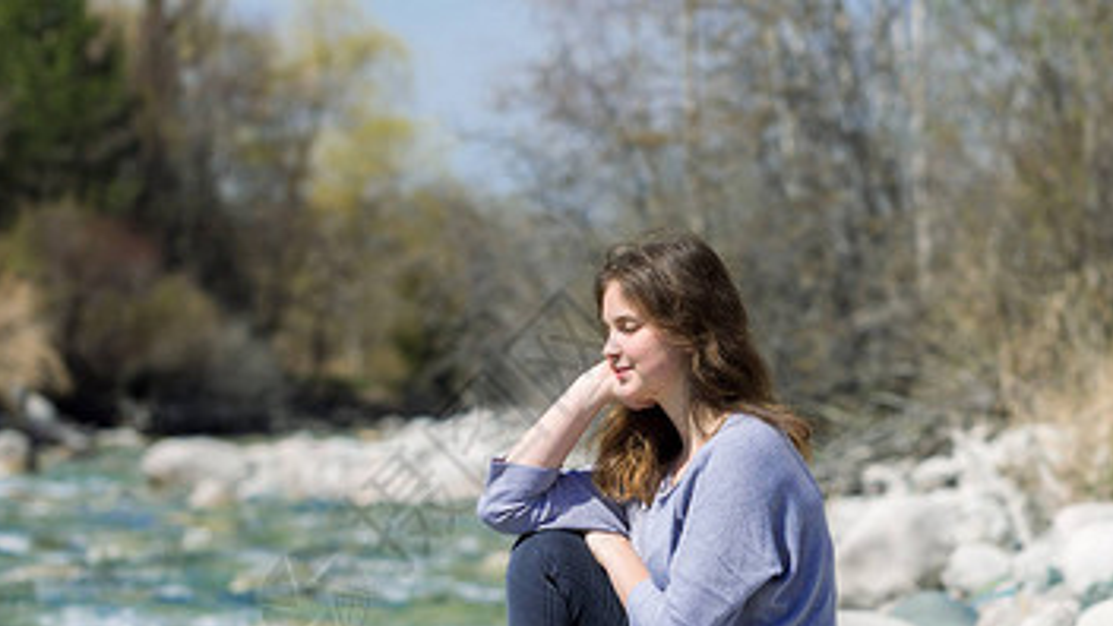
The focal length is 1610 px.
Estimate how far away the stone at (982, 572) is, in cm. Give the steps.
Edge pixels: (942, 572), (1013, 572)
Actual size ≈ 31.9 cm
Size in pixels = 1013 - 942 = 71 px
Distance from the camera = focal length · actual size / size in pixels = 1610 · 31.9 / 71 = 723.4 cm
